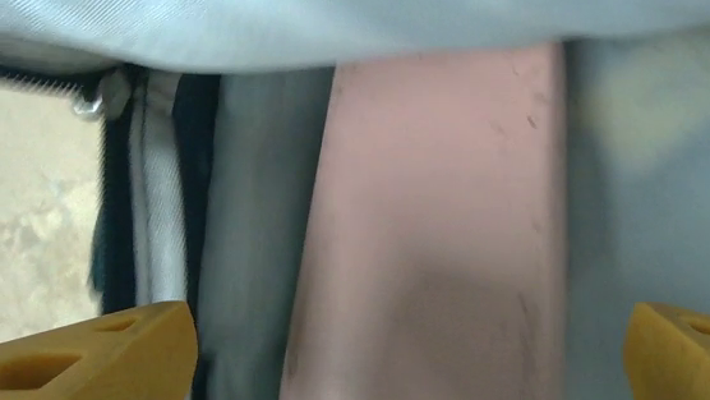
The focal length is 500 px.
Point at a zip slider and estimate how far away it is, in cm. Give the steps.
Pixel: (115, 91)
Edges: (82, 118), (130, 82)
Apparent span = sqrt((130 - 82)**2 + (118 - 82)**2) = 60 px
Physical span ~ 1.4 cm
Depth = focal length * physical span / apparent span = 500 * 1.4 / 60 = 11.7 cm
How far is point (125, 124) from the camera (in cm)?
12.4
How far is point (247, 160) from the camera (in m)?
0.141
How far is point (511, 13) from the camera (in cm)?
10.1
